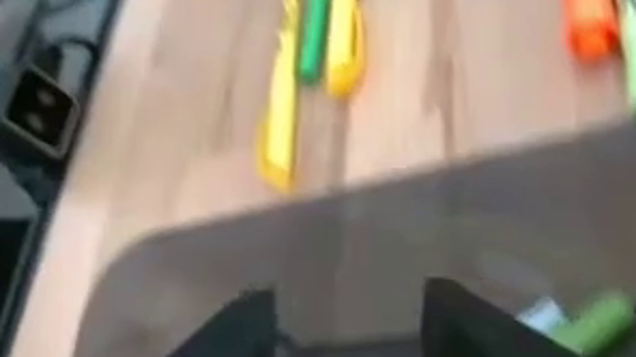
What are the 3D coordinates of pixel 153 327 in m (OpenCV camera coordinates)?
(-0.054, 0.049, 0.220)

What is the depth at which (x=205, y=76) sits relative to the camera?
15.04 inches

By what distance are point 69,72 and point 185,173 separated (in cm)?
13.9

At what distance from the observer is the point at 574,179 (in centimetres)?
17.6

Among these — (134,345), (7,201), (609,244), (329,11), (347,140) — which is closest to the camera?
(609,244)

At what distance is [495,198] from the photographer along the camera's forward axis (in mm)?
189

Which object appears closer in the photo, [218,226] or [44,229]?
[218,226]

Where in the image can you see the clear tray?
(488,248)

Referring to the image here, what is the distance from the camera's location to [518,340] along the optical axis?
0.082 meters

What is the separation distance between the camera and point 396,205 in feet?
0.641

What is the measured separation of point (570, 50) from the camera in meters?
0.264

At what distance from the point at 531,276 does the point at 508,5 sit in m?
0.133

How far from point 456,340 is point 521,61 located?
211 mm

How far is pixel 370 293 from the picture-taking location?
0.235 m

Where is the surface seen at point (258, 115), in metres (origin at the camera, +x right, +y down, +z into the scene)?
(-0.030, -0.031, 0.341)

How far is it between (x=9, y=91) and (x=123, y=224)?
108 millimetres

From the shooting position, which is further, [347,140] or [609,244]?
[347,140]

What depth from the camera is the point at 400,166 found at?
281 mm
